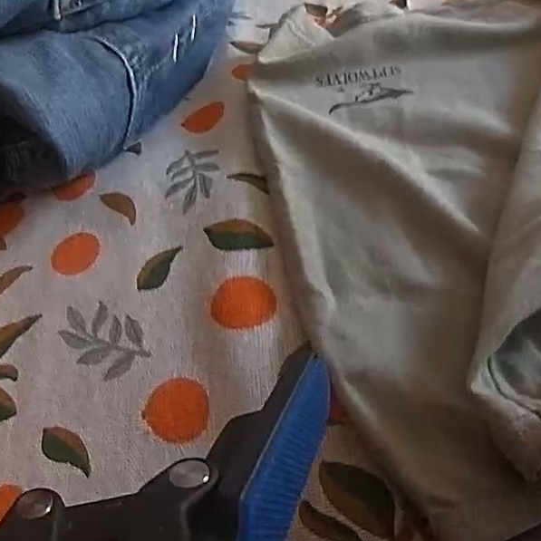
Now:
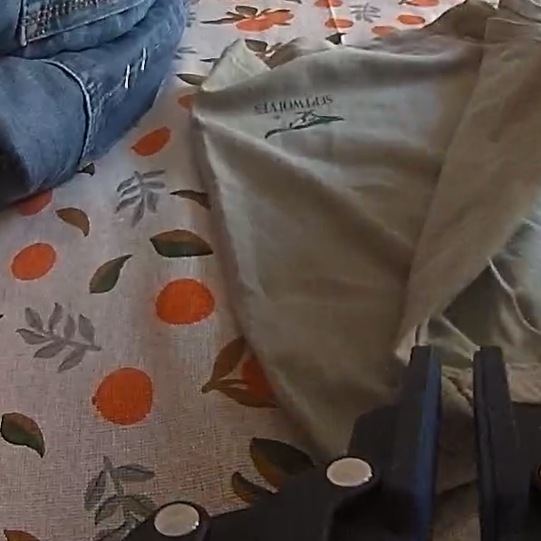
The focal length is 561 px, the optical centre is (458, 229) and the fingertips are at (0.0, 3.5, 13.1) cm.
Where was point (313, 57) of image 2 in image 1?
[379, 24]
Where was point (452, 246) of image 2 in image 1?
[536, 242]
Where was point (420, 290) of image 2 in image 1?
[500, 291]
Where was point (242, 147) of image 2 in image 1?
[304, 124]
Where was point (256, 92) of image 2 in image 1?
[318, 63]
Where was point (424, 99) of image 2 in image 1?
[498, 71]
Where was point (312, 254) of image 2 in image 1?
[383, 247]
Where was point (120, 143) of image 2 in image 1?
[169, 119]
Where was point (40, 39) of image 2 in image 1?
[76, 11]
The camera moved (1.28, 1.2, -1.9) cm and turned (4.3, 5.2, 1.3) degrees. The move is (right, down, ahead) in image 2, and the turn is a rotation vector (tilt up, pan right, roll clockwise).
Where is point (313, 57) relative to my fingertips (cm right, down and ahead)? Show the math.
Same point in image 1: (379, 24)
Lens distortion: noticeable, but triangulation still works here
With the camera's turn undone = (379, 24) rotated by (-4.3, -5.2, -1.3) degrees = (325, 70)
Parallax in y = 70 - 57 = 13 px
Pixels from centre = 70 - 229 = -159 px
Depth = (focal length * move down - pixels from centre * move ahead) / parallax = (561 * 1.2 - (-159) * (-1.9)) / 13 = (673.2 - 302.1) / 13 = 371.1 / 13 = 28.5 cm
Right of the camera: about -7.8 cm
Down from the camera: about -9.3 cm
From the fingertips = (right, down, depth) - fingertips = (-7.8, -9.3, 28.5) - (0.0, 3.5, 13.1) = (-7.8, -12.8, 15.4) cm
Is that point where the fingertips would close? no
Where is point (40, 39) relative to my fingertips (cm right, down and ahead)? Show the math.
Same point in image 1: (76, 11)
Lens distortion: too large to triangulate
Estimated depth: about 17.5 cm
Right of the camera: about -17.4 cm
Down from the camera: about -7.9 cm
From the fingertips = (right, down, depth) - fingertips = (-17.4, -7.9, 17.5) - (0.0, 3.5, 13.1) = (-17.4, -11.4, 4.4) cm
Is that point where the fingertips would close? no
